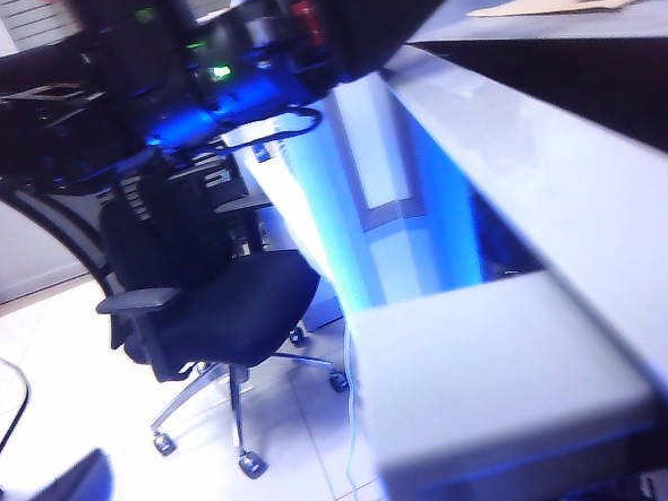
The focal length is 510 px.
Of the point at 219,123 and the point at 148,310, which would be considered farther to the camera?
the point at 148,310

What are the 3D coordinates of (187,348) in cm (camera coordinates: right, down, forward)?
(-34.5, 23.2, 122.4)

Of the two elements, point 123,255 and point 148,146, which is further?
point 123,255

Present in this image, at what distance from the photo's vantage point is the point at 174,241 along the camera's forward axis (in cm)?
136.8

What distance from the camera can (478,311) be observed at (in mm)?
75

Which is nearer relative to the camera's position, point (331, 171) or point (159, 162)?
point (159, 162)

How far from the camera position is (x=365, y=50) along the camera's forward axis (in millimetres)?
248

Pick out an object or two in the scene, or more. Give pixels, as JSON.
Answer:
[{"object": "office chair", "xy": [206, 312]}]

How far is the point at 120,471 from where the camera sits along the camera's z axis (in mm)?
1543

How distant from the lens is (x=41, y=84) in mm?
300

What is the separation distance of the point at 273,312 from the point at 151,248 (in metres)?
0.360

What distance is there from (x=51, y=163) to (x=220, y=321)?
0.934 m

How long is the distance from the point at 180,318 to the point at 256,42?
1115 millimetres

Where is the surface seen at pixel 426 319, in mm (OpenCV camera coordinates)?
(14, 10, 76)

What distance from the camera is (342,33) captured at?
0.804ft

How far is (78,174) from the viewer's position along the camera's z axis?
30.5 centimetres

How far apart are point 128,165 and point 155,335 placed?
0.998 m

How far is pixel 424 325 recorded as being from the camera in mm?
76
